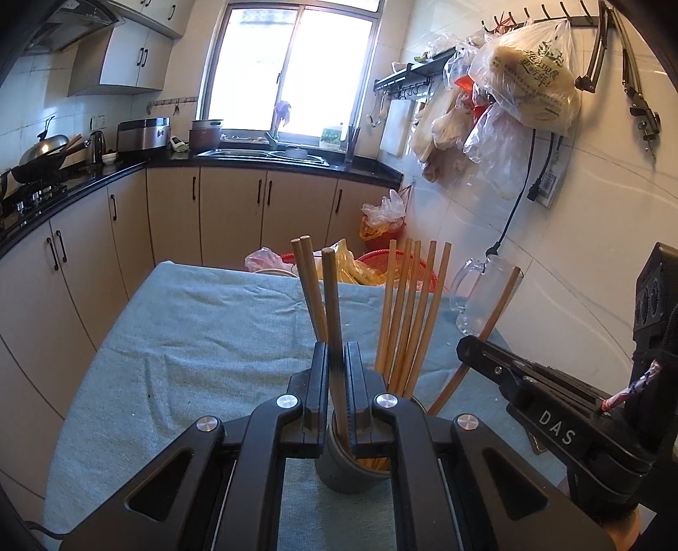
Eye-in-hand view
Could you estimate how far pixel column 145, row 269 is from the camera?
128.0 cm.
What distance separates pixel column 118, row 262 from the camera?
Its depth is about 96.7 cm.
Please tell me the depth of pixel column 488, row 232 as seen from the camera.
It's 67.3 cm away.
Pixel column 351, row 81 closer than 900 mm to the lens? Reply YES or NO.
NO
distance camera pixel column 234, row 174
119.4 cm.
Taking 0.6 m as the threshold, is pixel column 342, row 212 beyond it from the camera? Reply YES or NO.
YES
